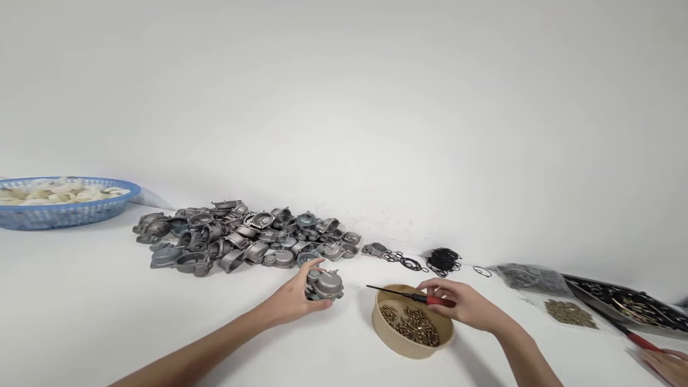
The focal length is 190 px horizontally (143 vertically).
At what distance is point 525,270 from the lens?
66.7cm

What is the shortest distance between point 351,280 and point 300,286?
0.206 metres

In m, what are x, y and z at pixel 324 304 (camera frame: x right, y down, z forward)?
(-0.033, 0.255, 0.345)

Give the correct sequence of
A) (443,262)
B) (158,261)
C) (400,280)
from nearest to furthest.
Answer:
(158,261) → (400,280) → (443,262)

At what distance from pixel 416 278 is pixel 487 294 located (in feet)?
0.675

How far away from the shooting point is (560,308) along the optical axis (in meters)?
0.579

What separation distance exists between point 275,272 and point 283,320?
199 mm

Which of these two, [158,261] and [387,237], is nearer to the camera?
[158,261]

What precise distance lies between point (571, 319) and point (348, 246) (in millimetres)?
637

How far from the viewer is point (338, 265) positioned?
1.811 feet

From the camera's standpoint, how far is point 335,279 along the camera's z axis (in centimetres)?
38.6

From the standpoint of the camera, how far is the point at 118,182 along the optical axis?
0.596 meters

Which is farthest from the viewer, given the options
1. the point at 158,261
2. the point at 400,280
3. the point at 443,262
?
the point at 443,262

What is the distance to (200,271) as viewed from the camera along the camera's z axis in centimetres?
40.7

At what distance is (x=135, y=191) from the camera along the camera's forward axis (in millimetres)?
578

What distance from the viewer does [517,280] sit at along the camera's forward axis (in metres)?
0.637

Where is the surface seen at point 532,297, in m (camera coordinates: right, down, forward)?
(0.568, 0.412, 0.607)

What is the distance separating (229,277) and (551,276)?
95.3cm

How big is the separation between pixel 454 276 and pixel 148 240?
2.809 feet

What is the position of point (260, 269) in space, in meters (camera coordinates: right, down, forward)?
(-0.200, 0.239, 0.468)

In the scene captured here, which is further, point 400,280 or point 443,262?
point 443,262

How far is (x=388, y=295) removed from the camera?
0.459m
